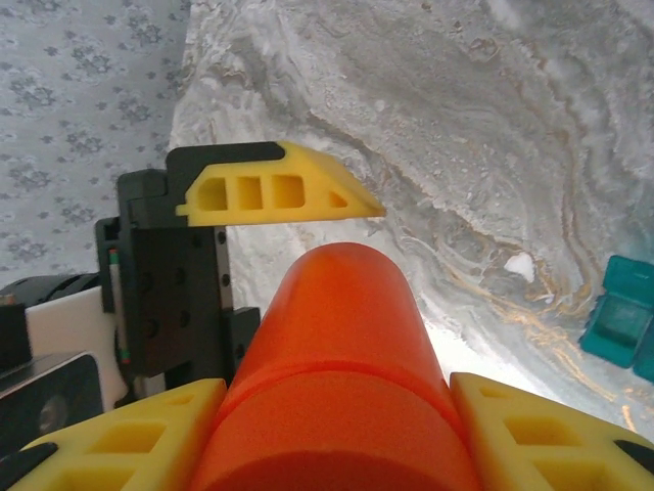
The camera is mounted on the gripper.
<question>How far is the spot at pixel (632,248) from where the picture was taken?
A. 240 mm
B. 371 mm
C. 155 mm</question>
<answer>A</answer>
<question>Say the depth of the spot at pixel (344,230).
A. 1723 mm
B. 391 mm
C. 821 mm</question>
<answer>B</answer>
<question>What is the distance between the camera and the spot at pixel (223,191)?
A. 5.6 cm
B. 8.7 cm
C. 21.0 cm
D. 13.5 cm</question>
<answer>D</answer>
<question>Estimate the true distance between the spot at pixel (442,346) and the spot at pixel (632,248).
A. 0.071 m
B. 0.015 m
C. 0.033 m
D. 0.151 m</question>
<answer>D</answer>
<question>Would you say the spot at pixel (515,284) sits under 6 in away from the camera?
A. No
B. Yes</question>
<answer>A</answer>
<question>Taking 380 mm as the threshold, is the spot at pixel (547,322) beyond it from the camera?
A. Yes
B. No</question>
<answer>B</answer>
